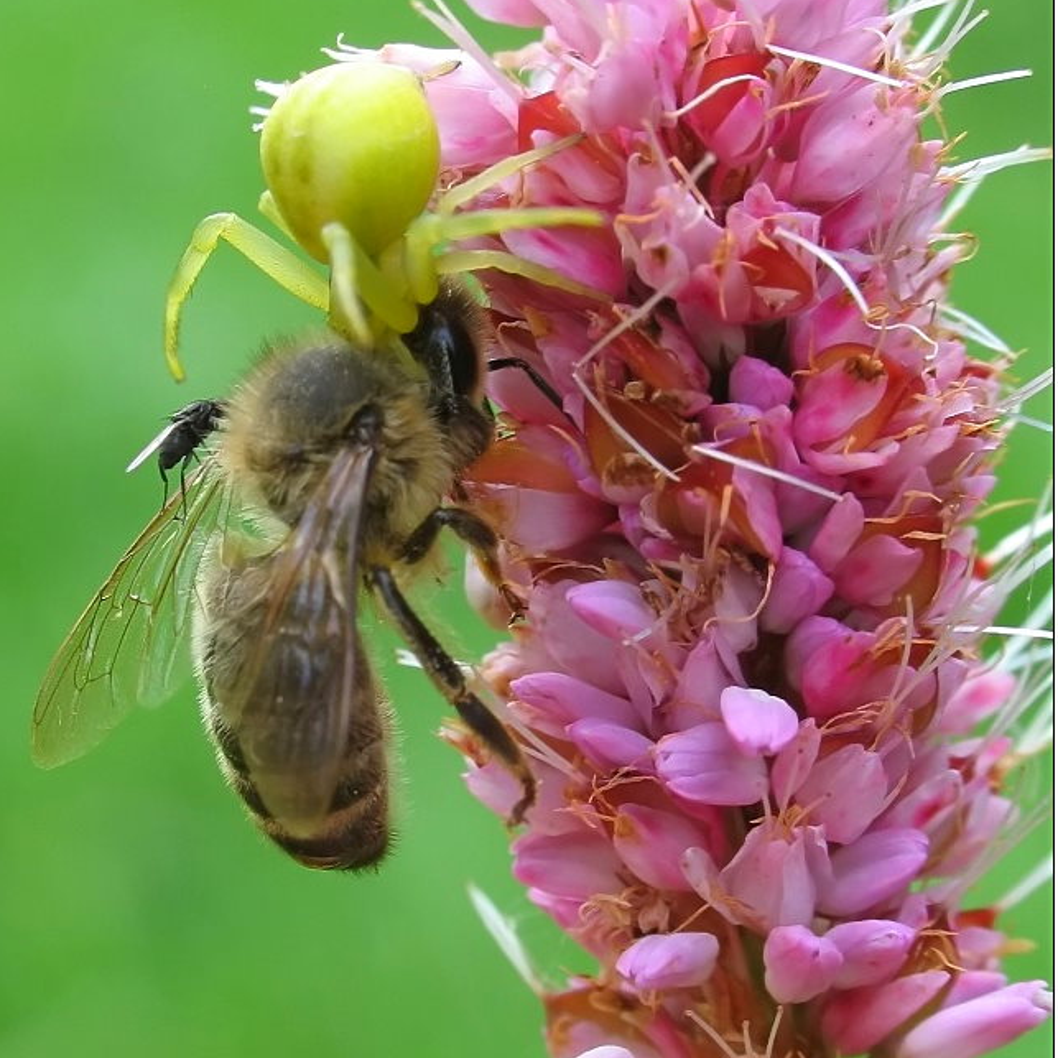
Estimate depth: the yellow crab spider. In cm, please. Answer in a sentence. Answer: In this image, the depth of the yellow crab spider is roughly 6.3 centimetres.
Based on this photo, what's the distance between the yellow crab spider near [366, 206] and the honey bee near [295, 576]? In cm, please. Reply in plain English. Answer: Straight-line distance, the yellow crab spider near [366, 206] to the honey bee near [295, 576]: 0.8 centimetres.
